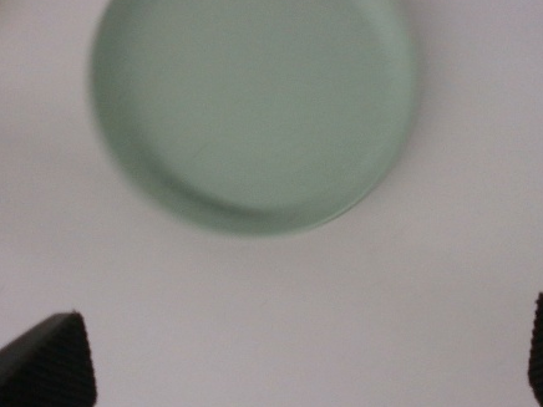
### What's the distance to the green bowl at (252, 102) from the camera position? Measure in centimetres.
32.5 centimetres.

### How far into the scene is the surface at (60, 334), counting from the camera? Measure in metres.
0.107 metres.

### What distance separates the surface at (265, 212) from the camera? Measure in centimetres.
31.4 centimetres.

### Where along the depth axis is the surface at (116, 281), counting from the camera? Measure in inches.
12.8 inches.

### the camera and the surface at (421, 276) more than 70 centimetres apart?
No.

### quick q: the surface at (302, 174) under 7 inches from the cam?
No.

